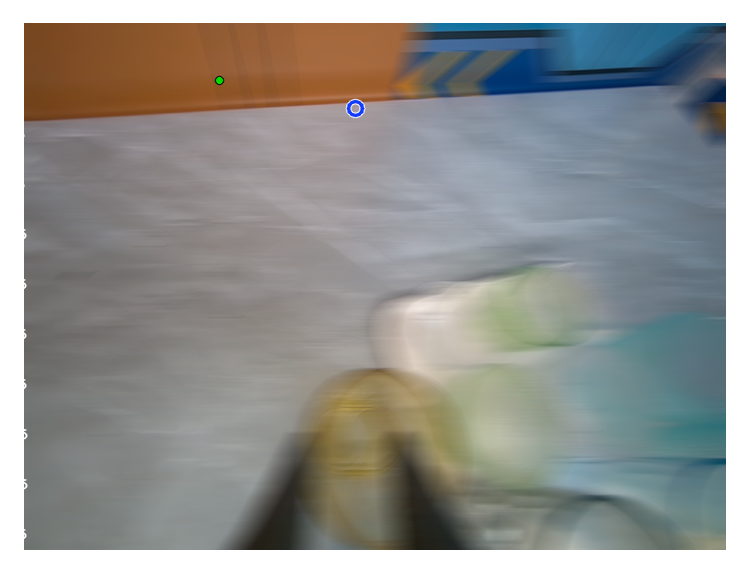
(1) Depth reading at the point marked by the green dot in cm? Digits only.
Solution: 41.0
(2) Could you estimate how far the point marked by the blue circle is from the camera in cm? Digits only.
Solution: 46.3
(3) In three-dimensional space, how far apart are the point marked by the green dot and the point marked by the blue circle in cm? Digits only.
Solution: 20.3
